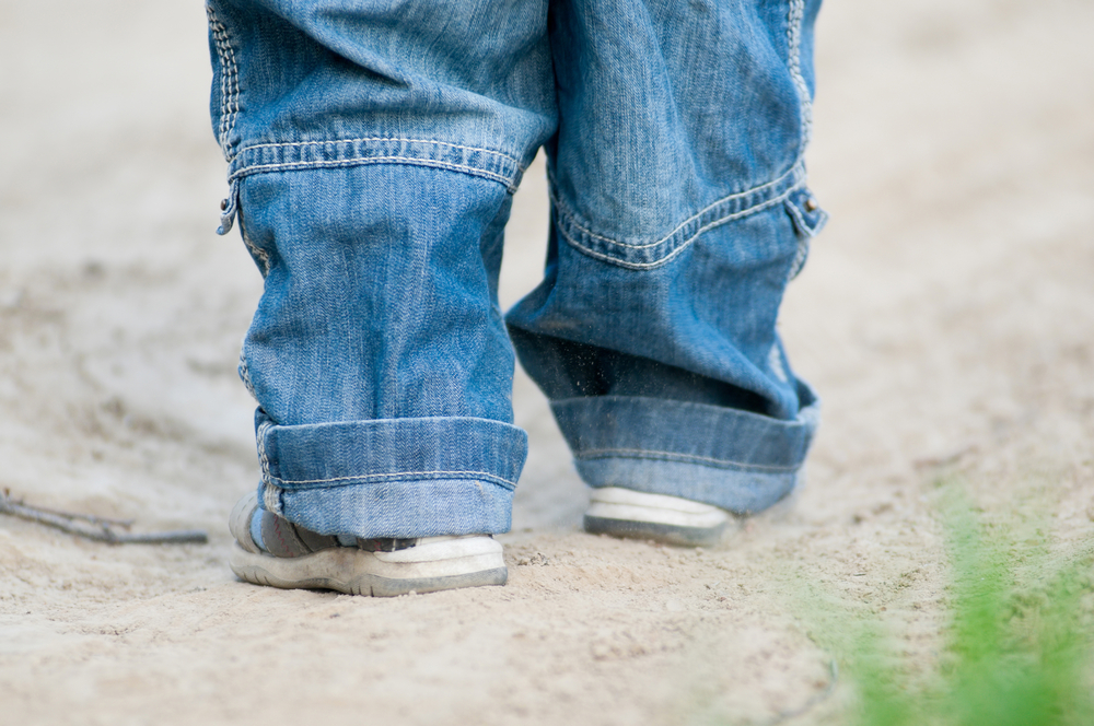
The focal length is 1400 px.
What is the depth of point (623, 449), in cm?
76.0
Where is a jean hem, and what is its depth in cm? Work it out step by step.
Location: (685, 457)
Edge pixels: (562, 433), (803, 459)
Size in the image = sqrt((803 - 562)**2 + (459 - 433)**2) = 242 px
Physical size ~ 13.2 cm
Depth = focal length * physical size / size in the image = 1400 * 13.2 / 242 = 76.4 cm
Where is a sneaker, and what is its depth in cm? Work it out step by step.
Location: (356, 558)
Edge pixels: (235, 547), (507, 573)
Size in the image = sqrt((507 - 235)**2 + (573 - 547)**2) = 273 px
Physical size ~ 12.4 cm
Depth = focal length * physical size / size in the image = 1400 * 12.4 / 273 = 63.6 cm
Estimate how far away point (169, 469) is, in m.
0.920
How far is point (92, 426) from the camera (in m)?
0.939
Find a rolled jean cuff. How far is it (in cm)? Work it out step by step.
Location: (393, 475)
Edge pixels: (264, 472), (518, 477)
Size in the image = sqrt((518 - 264)**2 + (477 - 472)**2) = 254 px
Physical size ~ 11.2 cm
Depth = focal length * physical size / size in the image = 1400 * 11.2 / 254 = 61.7 cm
